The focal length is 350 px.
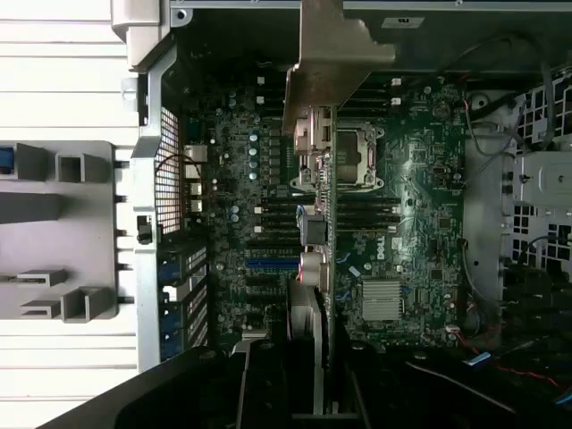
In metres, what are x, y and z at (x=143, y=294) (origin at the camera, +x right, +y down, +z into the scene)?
(-0.098, 0.052, 0.243)

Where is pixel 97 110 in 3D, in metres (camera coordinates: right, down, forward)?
(-0.215, -0.125, 0.400)

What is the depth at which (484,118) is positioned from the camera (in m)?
0.404

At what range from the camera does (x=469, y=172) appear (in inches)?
15.53

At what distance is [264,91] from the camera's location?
372 millimetres

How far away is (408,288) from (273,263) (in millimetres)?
156

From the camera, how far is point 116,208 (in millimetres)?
408

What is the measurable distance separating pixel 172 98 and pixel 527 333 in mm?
394

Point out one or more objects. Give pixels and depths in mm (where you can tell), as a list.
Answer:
- motherboard [412, 179]: 390 mm
- gpu [315, 223]

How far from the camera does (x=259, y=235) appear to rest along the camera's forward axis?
1.280 ft

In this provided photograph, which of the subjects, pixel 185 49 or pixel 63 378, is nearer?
pixel 185 49

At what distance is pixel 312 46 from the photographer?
88 mm

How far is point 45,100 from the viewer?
0.400 meters

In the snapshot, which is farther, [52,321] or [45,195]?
[52,321]

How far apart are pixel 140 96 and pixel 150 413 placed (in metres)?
0.228

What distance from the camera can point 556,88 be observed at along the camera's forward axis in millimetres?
342

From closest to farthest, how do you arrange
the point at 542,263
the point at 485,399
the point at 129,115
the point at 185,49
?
the point at 485,399, the point at 185,49, the point at 542,263, the point at 129,115

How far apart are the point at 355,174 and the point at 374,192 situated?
0.099 feet
